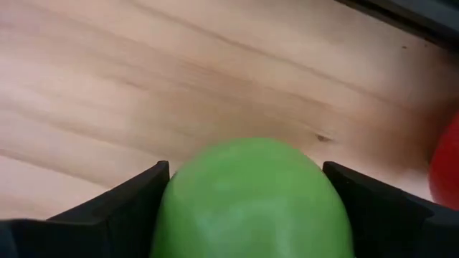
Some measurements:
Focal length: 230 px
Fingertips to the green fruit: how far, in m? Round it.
Roughly 0.04m.
